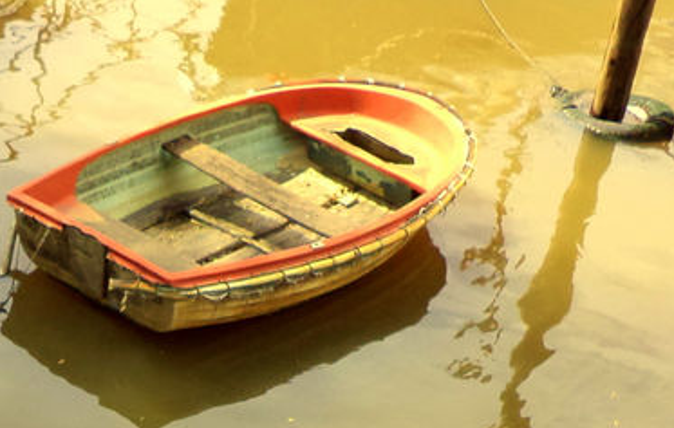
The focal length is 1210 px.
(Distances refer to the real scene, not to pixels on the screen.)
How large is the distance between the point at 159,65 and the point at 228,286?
5.07 meters

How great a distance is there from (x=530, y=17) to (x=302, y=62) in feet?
11.5

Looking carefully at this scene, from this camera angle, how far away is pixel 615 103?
13.1 meters

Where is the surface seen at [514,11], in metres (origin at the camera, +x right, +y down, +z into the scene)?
(2.28, -2.61, 15.78)

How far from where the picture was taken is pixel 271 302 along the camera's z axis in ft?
29.9

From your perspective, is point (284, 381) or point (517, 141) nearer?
point (284, 381)

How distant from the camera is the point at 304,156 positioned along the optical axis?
11.2 m

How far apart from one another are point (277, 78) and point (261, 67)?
46cm

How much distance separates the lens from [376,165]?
34.8 ft

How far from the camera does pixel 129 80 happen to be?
12670 mm

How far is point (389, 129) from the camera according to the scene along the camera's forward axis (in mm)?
11374

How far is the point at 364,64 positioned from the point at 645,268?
14.6ft

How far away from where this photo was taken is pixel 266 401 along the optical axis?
8749mm

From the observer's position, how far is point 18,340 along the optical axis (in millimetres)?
8921

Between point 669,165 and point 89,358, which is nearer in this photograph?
point 89,358

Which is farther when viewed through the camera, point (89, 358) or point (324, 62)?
point (324, 62)

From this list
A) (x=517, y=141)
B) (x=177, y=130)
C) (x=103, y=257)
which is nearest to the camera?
(x=103, y=257)

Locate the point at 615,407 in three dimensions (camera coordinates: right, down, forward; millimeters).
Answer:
(2090, 1455, 9177)

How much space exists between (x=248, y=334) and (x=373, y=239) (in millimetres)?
1223

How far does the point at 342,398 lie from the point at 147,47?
5.96 metres

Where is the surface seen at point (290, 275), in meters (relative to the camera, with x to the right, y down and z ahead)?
(-0.35, 0.45, 8.91)

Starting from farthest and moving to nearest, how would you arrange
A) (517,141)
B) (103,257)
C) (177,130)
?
(517,141) > (177,130) > (103,257)

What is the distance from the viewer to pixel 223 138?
35.4 ft
